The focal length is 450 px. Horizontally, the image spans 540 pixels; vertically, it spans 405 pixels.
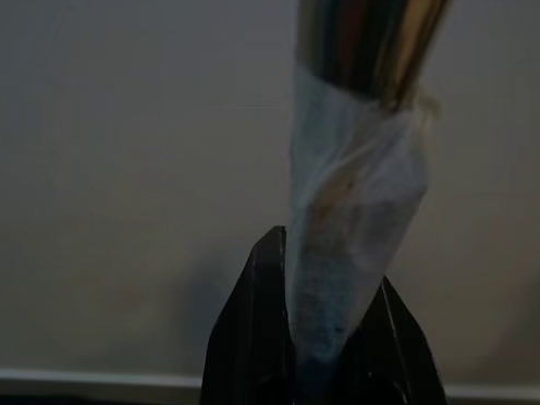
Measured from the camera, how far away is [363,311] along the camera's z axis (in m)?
0.065

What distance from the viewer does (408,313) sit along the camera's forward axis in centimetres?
7.3

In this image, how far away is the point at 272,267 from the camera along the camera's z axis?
0.078m

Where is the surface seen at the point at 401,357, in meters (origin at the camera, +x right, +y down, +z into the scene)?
(0.019, 0.023, 0.066)

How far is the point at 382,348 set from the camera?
6.6 cm

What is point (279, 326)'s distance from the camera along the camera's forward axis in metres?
0.068

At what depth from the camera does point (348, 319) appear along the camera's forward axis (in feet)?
0.210

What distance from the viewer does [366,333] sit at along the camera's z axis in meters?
0.068

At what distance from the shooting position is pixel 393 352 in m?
0.066

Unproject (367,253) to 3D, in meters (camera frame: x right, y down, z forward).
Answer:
(0.013, 0.007, 0.058)

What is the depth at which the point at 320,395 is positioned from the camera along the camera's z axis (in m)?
0.072

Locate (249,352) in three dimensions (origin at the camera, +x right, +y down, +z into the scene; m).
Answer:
(-0.003, 0.022, 0.064)
